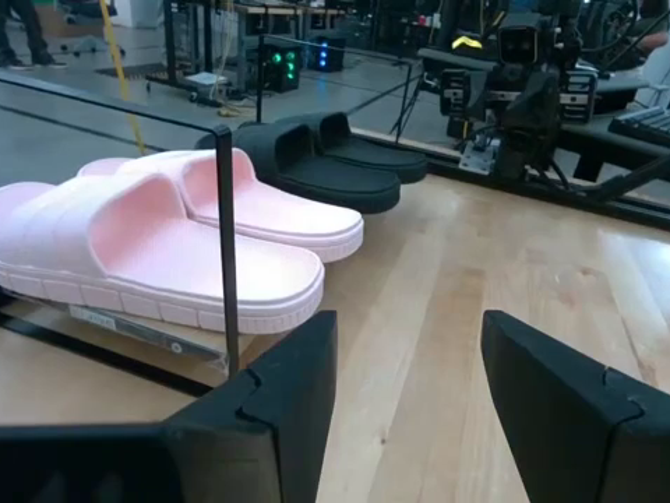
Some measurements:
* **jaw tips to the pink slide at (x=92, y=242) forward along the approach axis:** 6.2 in
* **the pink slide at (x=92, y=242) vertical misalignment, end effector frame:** 1.1 in down
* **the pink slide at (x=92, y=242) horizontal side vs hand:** left
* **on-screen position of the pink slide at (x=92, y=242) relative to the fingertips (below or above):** above
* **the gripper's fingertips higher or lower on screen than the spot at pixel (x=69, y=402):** higher
